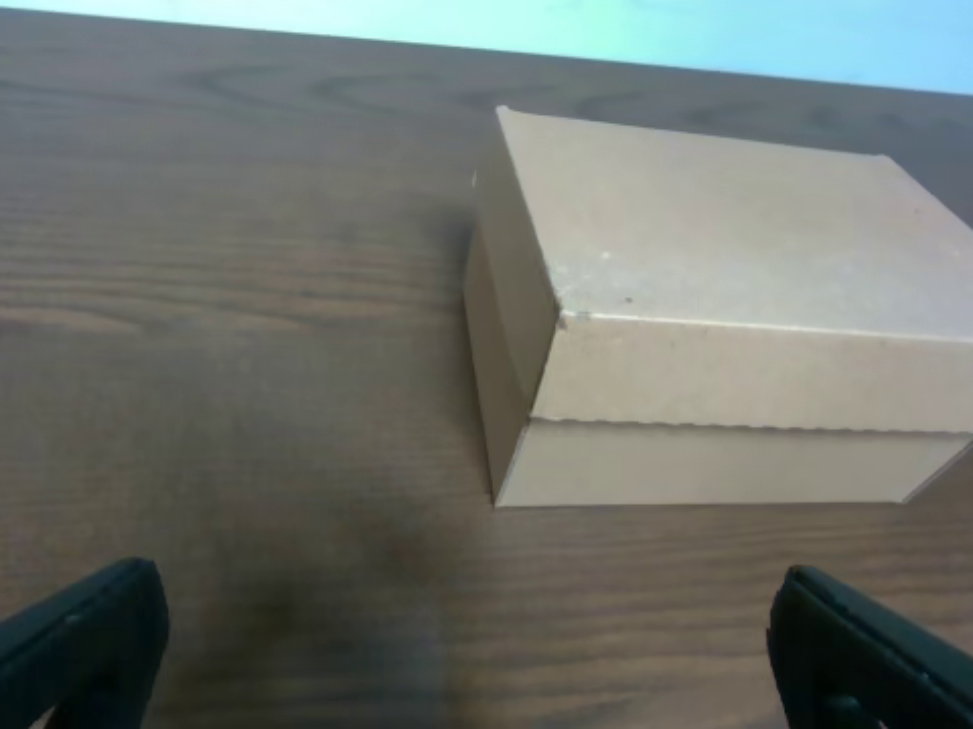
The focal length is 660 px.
### From the tips of the fingers, how far forward along the approach axis is the box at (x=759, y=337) in mm? Answer in a sentence.
The forward offset of the box from the gripper's fingertips along the gripper's axis is 109 mm.

### How far must I translate sideways so my jaws align with the box in mm? Answer in a sentence.
The arm's lateral step to align the jaws with the box is 88 mm to the right.

